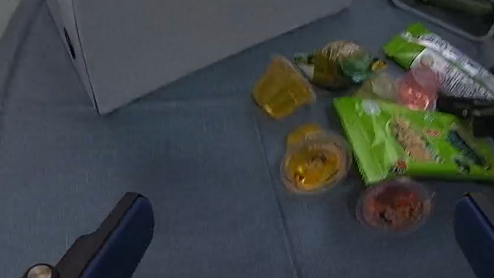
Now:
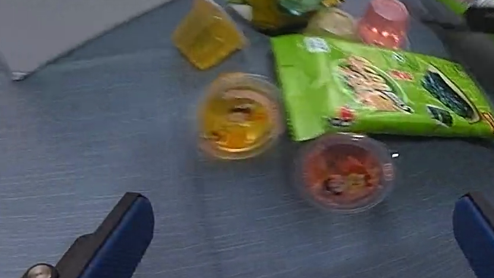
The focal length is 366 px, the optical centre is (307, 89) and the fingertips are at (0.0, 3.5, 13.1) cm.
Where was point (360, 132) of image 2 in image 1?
[407, 176]
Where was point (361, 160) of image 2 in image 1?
[408, 197]
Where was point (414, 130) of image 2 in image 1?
[444, 175]
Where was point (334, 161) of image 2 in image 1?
[389, 198]
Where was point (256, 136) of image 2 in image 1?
[327, 176]
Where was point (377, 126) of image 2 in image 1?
[419, 172]
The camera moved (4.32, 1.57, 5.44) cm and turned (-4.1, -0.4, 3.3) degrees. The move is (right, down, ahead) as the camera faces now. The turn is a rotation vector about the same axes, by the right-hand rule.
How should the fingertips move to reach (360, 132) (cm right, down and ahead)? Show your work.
In image 1: (407, 176)
Lens distortion: too large to triangulate
Depth by eye ≈ 17.0 cm
Right of the camera = (x − centre x) × depth ÷ focal length = (360 − 307) × 17.0 ÷ 366 = 2.5 cm
Down from the camera = (y − centre y) × depth ÷ focal length = (132 − 89) × 17.0 ÷ 366 = 2.0 cm
From the fingertips = (right, down, depth) − fingertips = (2.5, 2.0, 17.0) − (0.0, 3.5, 13.1) = (2.5, -1.5, 3.9) cm
Is that point where the fingertips would close? no
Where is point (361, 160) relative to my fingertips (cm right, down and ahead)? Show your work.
In image 1: (408, 197)
Lens distortion: too large to triangulate
Depth by eye ≈ 16.4 cm
Right of the camera = (x − centre x) × depth ÷ focal length = (361 − 307) × 16.4 ÷ 366 = 2.4 cm
Down from the camera = (y − centre y) × depth ÷ focal length = (160 − 89) × 16.4 ÷ 366 = 3.2 cm
From the fingertips = (right, down, depth) − fingertips = (2.4, 3.2, 16.4) − (0.0, 3.5, 13.1) = (2.4, -0.3, 3.3) cm
Is that point where the fingertips would close? no
